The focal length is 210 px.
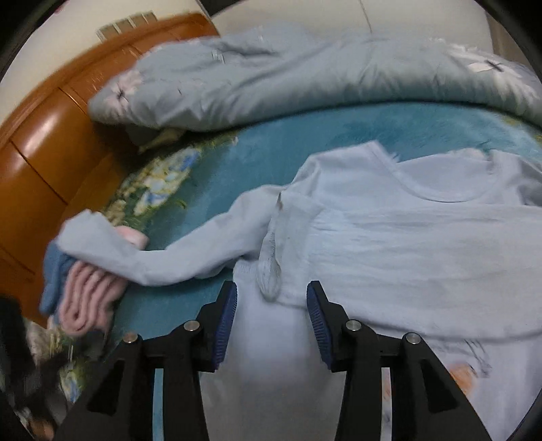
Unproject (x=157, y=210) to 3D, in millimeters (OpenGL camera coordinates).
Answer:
(-204, 42, -334)

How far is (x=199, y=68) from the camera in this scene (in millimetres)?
406

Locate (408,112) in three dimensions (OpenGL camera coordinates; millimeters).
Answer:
(205, 180, -217)

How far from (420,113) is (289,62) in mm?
300

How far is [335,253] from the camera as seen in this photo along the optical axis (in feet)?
0.492

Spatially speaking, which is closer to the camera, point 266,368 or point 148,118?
point 266,368

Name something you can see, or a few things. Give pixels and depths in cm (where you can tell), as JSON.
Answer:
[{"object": "glossy orange wooden headboard", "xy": [44, 136]}, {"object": "pale blue long-sleeved shirt", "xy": [390, 244], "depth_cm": 13.6}, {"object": "rumpled quilt", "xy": [271, 81], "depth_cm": 31.6}, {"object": "teal floral bedspread", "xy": [281, 136], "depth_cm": 29.7}]

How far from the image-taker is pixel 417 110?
212 mm

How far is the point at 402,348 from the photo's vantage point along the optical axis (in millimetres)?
62

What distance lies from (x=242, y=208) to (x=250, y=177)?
0.279ft

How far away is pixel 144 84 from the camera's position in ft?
1.193

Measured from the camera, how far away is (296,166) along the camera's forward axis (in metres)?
0.240

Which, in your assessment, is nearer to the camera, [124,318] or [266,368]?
[266,368]

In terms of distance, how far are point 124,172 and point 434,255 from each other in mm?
845

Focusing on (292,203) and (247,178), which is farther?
(247,178)

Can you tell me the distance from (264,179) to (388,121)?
0.196m

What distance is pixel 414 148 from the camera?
182mm

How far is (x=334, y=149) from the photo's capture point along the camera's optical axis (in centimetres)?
23.2
